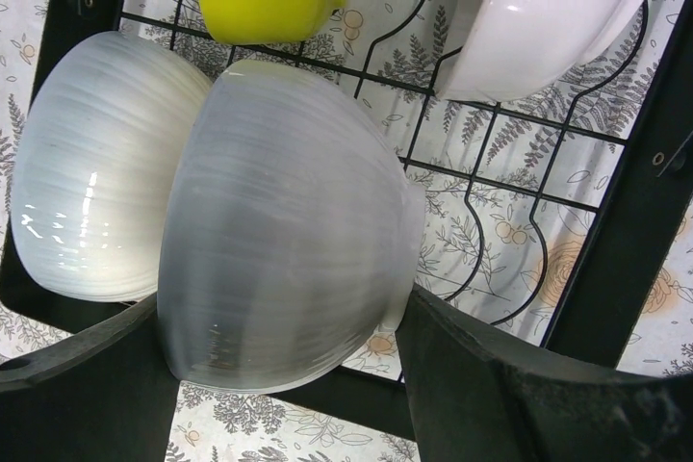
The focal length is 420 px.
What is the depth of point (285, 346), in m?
0.109
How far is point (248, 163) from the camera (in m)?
0.100
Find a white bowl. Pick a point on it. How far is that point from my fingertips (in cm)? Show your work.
Where the fingertips would meet: at (291, 287), depth ~ 14.9 cm
White bowl: at (123, 91), depth ~ 14.3 cm
Forward = object depth - fingertip depth = 14.3 - 14.9 = -0.6 cm
Right of the fingertips ~ -5.8 cm
Down from the fingertips ~ -6.8 cm
Straight-line distance = sqrt(forward**2 + right**2 + down**2) = sqrt((-0.6)**2 + (-5.8)**2 + (-6.8)**2) = 9.0 cm
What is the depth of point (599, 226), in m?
0.212
